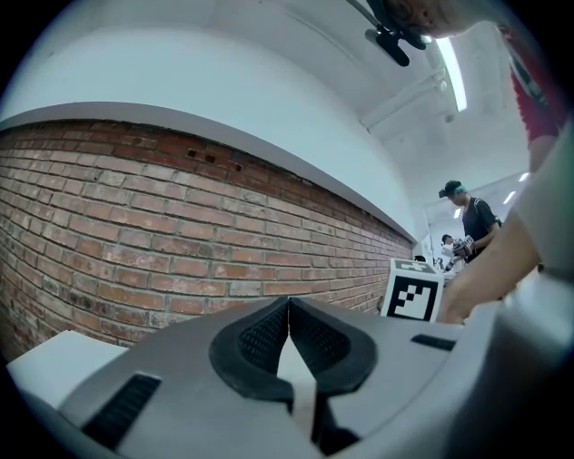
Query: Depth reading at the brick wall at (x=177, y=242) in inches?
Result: About 14.4 inches
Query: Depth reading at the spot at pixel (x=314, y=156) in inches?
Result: About 24.5 inches
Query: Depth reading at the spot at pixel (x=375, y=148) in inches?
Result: About 59.3 inches
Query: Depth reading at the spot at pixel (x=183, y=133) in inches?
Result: About 16.4 inches
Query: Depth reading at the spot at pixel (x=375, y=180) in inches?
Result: About 42.6 inches
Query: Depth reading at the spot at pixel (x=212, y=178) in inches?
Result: About 18.6 inches
